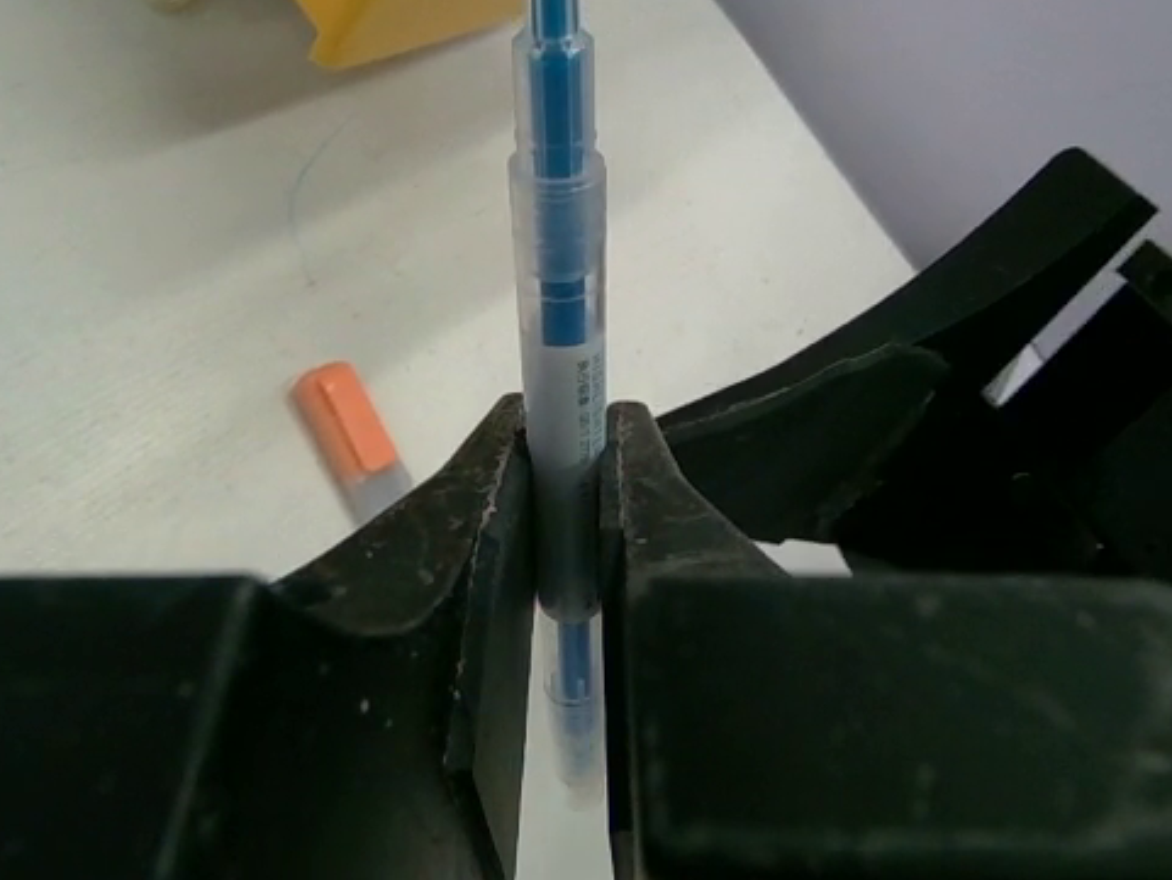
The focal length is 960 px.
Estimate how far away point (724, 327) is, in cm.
53.2
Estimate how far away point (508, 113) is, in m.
0.495
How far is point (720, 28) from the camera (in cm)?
65.9
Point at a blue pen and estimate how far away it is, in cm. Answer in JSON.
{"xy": [556, 164], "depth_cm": 9.6}
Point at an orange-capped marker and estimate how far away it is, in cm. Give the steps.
Location: (354, 444)
Edges: (321, 454), (380, 425)
Span in the image = sqrt((380 - 321)^2 + (454 - 425)^2) = 66 px
True span ≈ 2.4 cm
Depth = focal length * true span / span in the image = 960 * 2.4 / 66 = 34.9 cm
